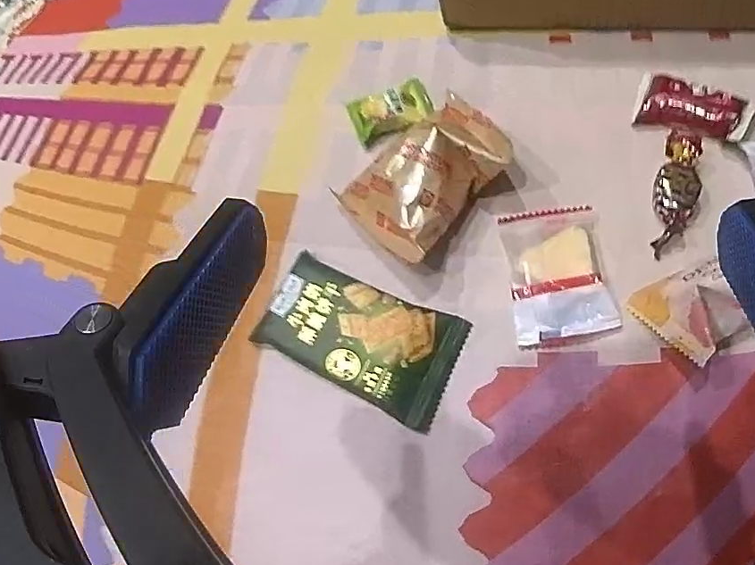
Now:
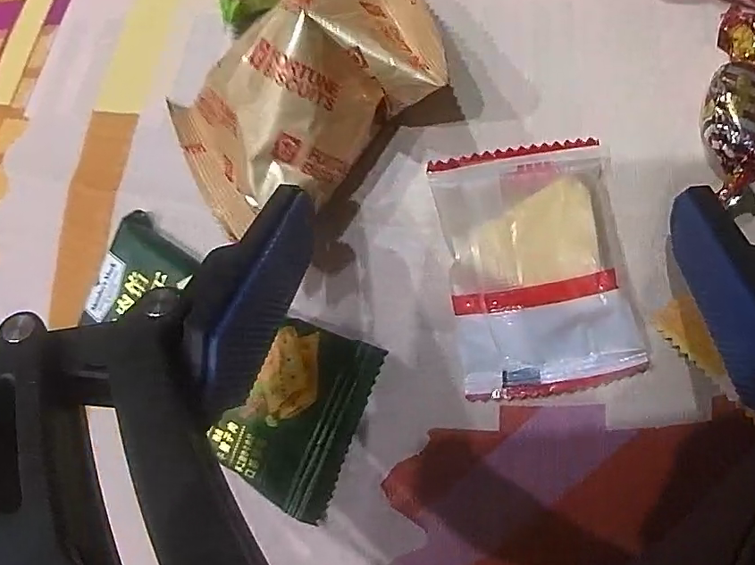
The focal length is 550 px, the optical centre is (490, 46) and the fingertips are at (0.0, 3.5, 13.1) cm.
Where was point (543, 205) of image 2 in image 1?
[561, 240]
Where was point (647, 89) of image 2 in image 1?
[621, 177]
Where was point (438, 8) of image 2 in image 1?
[501, 130]
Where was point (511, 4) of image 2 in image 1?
[542, 130]
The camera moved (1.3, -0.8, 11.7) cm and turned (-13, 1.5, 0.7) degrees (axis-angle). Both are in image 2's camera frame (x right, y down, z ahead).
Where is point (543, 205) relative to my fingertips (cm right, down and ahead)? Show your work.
Same point in image 1: (561, 240)
Lens distortion: too large to triangulate
Depth by eye ~ 13.3 cm
Right of the camera ~ 1.3 cm
Down from the camera ~ 4.0 cm
Offset = (right, down, depth) - fingertips = (1.3, 4.0, 13.3) - (0.0, 3.5, 13.1) = (1.3, 0.5, 0.2) cm
Between the fingers? yes
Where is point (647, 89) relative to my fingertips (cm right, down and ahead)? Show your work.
Same point in image 1: (621, 177)
Lens distortion: too large to triangulate
Depth by eye ~ 15.1 cm
Right of the camera = (x - centre x) * depth / focal length = (647 - 490) * 15.1 / 550 = 4.3 cm
Down from the camera = (y - centre y) * depth / focal length = (89 - 46) * 15.1 / 550 = 1.2 cm
Offset = (right, down, depth) - fingertips = (4.3, 1.2, 15.1) - (0.0, 3.5, 13.1) = (4.3, -2.3, 2.0) cm
Between the fingers? no
